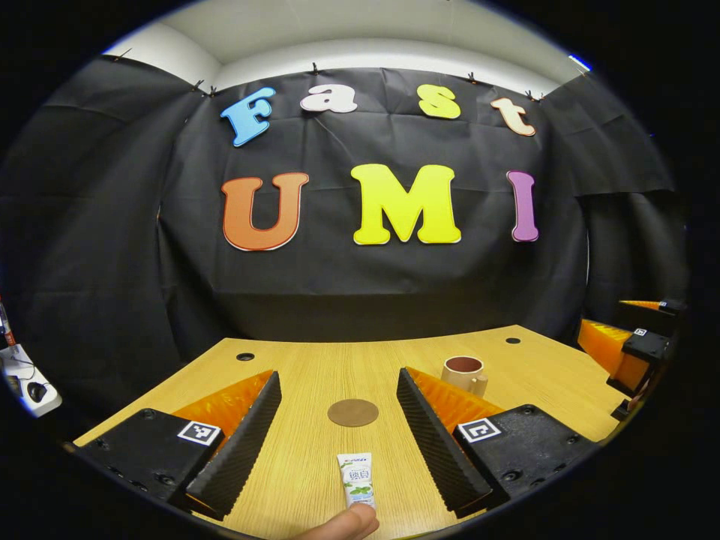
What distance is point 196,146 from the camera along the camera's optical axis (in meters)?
0.618

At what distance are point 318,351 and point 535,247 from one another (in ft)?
2.846

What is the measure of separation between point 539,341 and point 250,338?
3.106ft

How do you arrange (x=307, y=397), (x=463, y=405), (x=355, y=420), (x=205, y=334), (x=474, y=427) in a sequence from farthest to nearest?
(x=205, y=334)
(x=307, y=397)
(x=355, y=420)
(x=463, y=405)
(x=474, y=427)

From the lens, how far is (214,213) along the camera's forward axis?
2.122 ft

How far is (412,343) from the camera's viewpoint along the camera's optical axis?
0.681 meters

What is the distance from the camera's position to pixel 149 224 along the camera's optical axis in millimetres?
528

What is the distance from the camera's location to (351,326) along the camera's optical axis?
0.702m

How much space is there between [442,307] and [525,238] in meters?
0.422

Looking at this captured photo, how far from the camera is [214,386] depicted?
39.1 centimetres

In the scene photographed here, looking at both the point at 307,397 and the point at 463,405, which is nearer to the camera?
the point at 463,405

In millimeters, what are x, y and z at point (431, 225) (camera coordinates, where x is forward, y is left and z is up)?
(714, -225, 158)

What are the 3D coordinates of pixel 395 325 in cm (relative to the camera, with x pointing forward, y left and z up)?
(71.7, -11.2, -19.2)

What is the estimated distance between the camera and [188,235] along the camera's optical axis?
23.58 inches

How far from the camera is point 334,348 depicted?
657 mm

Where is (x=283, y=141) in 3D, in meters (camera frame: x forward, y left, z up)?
(0.682, 0.249, 0.503)

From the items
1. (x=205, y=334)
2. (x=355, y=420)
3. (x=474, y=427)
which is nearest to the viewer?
(x=474, y=427)

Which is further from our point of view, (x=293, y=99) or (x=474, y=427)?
(x=293, y=99)

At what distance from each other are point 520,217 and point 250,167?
945 mm

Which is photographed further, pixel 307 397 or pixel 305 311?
pixel 305 311

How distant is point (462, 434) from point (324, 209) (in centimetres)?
69.7

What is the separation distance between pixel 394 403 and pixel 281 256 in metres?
0.527

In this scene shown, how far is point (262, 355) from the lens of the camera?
58.1 centimetres
